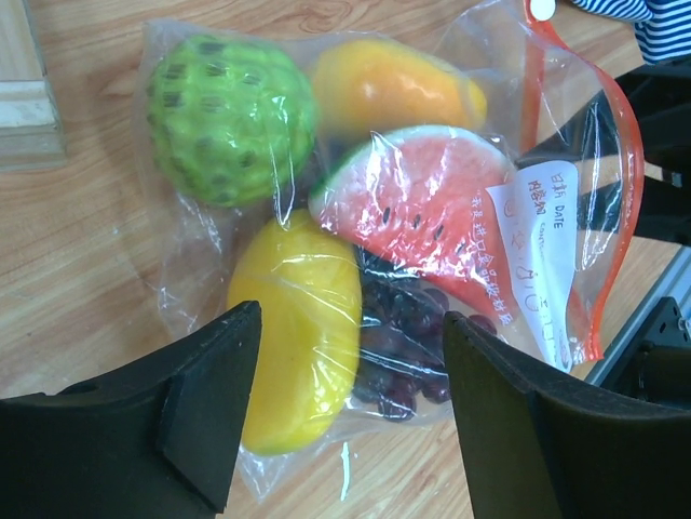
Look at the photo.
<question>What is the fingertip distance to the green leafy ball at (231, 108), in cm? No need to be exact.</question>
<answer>10 centimetres.</answer>
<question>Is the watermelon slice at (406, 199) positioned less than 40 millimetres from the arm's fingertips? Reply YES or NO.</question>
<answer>NO.</answer>
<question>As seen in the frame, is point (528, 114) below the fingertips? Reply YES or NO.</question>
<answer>NO.</answer>
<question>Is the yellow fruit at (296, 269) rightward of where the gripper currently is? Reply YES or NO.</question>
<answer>NO.</answer>
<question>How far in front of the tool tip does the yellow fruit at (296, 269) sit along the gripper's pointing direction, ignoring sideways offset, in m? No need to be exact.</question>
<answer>0.03 metres.</answer>
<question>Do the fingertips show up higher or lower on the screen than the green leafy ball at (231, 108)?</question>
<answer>Lower.</answer>
